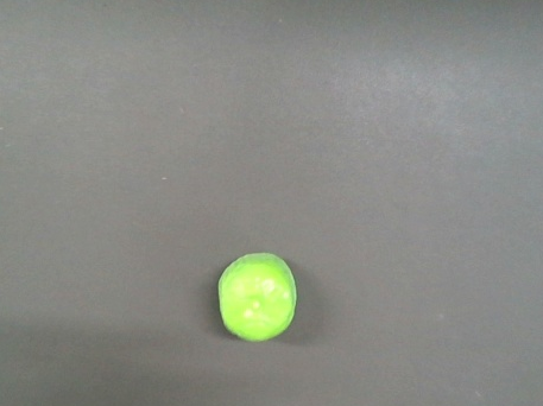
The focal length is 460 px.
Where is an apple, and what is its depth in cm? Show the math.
Location: (257, 295)
Opposite edges: (257, 253), (257, 341)
Span in pixels = 341 - 253 = 88 px
Real span: about 7.6 cm
Depth = focal length * real span / span in pixels = 460 * 7.6 / 88 = 39.7 cm
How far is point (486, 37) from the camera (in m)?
0.404
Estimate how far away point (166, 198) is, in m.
0.434
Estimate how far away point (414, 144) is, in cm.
41.8
